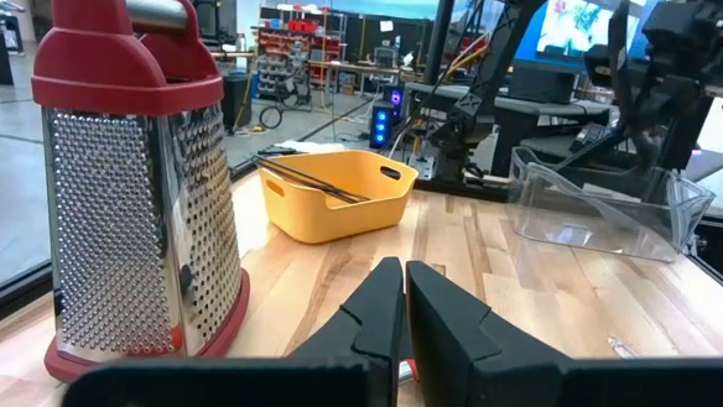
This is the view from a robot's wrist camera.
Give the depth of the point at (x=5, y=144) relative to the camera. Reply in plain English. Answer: The range from the camera to the point at (x=5, y=144) is 3.23 m.
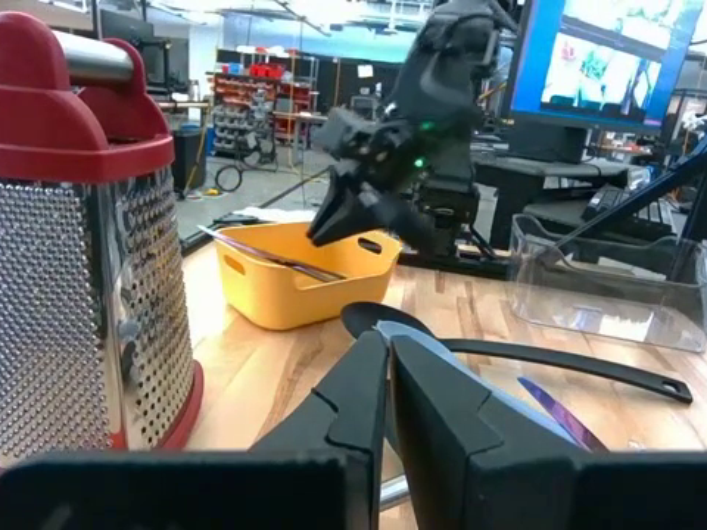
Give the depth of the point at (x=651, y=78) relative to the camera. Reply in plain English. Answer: The range from the camera to the point at (x=651, y=78) is 1.04 m.
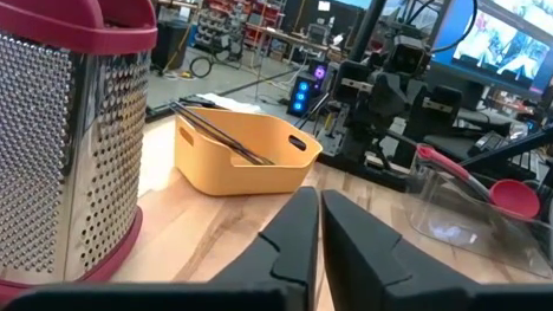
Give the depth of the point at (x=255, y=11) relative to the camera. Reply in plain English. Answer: The range from the camera to the point at (x=255, y=11) is 4.55 m.
